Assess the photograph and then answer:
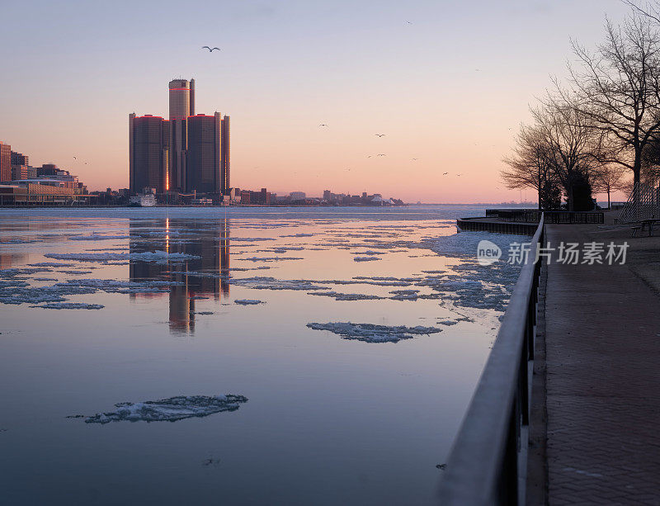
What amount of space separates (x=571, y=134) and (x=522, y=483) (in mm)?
63798

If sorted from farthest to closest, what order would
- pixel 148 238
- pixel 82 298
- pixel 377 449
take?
1. pixel 148 238
2. pixel 82 298
3. pixel 377 449

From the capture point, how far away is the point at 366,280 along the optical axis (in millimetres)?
23125

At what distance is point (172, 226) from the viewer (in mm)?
77688

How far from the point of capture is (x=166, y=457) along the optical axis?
7348mm

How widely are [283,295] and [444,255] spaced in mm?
16214

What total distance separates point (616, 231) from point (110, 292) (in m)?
28.9

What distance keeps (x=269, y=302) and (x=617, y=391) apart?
12.0 meters

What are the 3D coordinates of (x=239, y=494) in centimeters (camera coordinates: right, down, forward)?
(-84, 224, 654)

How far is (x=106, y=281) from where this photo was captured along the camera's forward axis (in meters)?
22.7

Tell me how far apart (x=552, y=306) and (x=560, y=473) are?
28.3 feet

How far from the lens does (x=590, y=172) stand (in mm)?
63281

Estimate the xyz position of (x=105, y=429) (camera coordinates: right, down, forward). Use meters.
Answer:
(-2.64, 2.07, 8.27)

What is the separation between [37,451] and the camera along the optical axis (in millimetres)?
7531

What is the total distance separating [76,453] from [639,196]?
143 ft

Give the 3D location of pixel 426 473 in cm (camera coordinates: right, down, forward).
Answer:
(97, 220, 704)

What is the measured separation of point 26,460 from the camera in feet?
23.9

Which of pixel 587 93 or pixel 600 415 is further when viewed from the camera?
pixel 587 93

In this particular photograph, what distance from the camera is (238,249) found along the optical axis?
3841cm

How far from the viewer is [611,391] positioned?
6.90m

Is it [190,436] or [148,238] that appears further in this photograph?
[148,238]

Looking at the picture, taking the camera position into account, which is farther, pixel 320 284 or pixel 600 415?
pixel 320 284

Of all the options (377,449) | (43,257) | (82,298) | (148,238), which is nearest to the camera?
(377,449)
